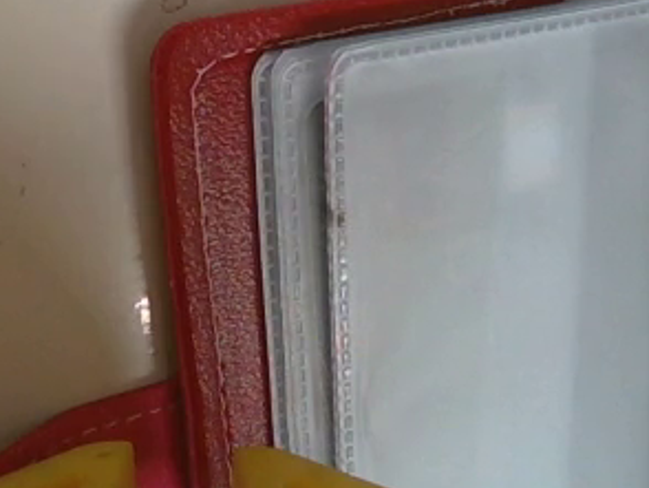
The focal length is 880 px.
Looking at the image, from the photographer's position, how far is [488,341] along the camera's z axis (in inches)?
4.76

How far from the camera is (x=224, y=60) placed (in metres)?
0.090

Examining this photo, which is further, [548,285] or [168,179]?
[548,285]

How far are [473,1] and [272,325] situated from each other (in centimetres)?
4.7

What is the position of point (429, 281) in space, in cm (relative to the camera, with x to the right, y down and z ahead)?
(1.2, 0.4, 11.2)

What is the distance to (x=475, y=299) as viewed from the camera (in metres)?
0.117

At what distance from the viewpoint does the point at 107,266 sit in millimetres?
94

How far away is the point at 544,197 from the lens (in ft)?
0.392

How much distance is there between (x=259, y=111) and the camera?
93 mm

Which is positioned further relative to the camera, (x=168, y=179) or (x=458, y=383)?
(x=458, y=383)

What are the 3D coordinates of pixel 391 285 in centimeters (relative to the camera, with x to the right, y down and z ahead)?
(0.8, 0.5, 10.8)

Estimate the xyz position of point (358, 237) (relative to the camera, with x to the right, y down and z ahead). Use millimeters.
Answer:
(4, -1, 102)

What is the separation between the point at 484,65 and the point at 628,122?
3.0 centimetres

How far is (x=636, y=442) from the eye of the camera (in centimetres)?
14.7

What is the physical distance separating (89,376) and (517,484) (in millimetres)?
67

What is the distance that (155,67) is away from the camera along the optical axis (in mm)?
88

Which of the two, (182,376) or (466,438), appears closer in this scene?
(182,376)

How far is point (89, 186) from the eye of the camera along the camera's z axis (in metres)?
0.090

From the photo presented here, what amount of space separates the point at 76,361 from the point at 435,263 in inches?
1.77

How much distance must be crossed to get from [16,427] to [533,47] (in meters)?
0.075
